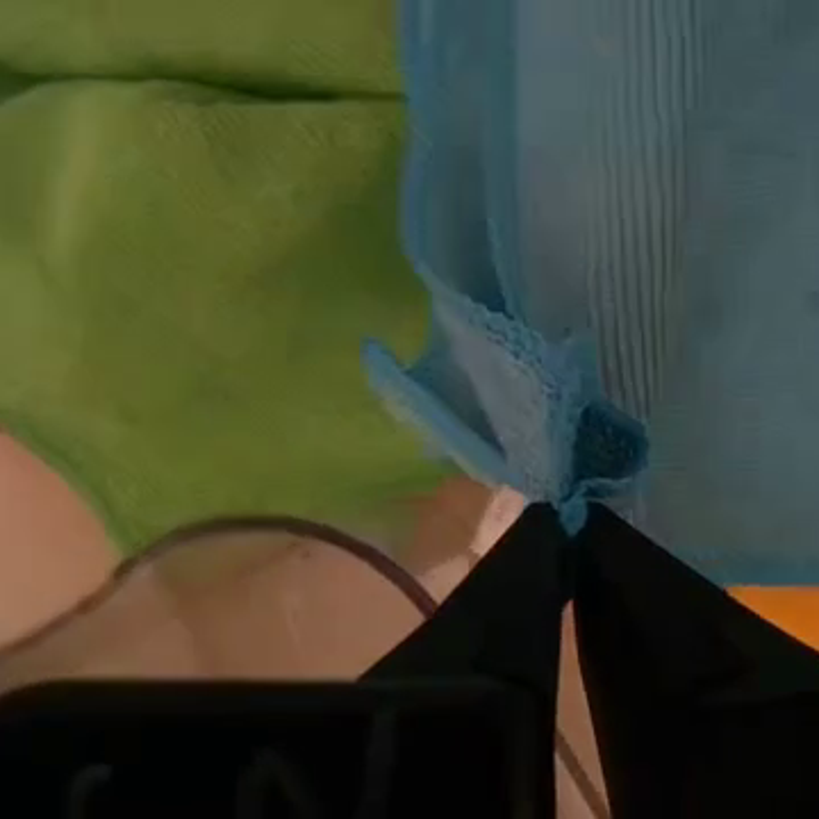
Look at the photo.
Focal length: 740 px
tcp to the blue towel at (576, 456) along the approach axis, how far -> 0.5 centimeters from the fingertips.
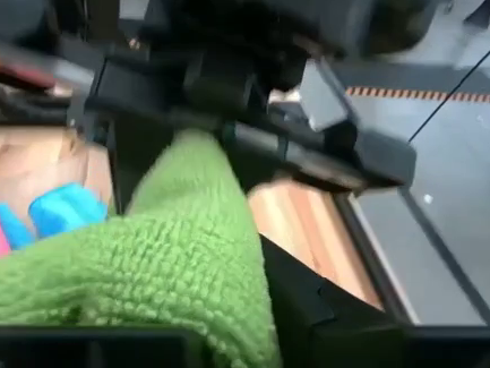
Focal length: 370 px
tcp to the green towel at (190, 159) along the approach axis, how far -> 0.8 centimeters from the fingertips.
